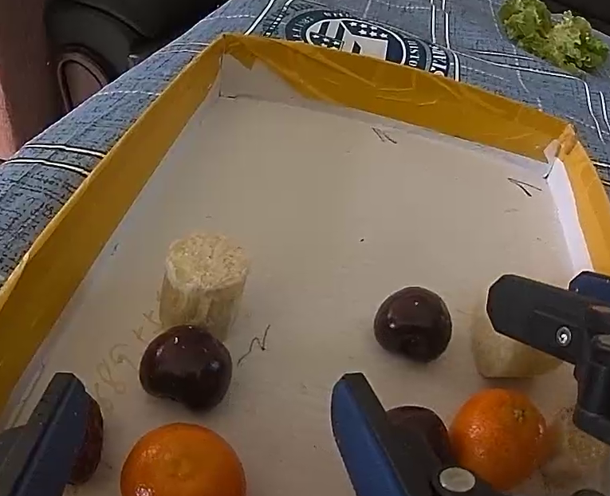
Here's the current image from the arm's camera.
the point at (242, 54) distance from viewpoint (meters) = 0.28
the point at (57, 357) depth from viewpoint (meters) = 0.15
point-to-point distance the point at (316, 167)–the point at (242, 54) (meters) = 0.09
the point at (225, 263) depth value (meters) = 0.16
lens-to-point at (462, 123) distance (meters) = 0.29
the point at (89, 3) distance from viewpoint (meters) = 1.05
the point at (316, 167)/the point at (430, 24) farther from lens = point at (430, 24)
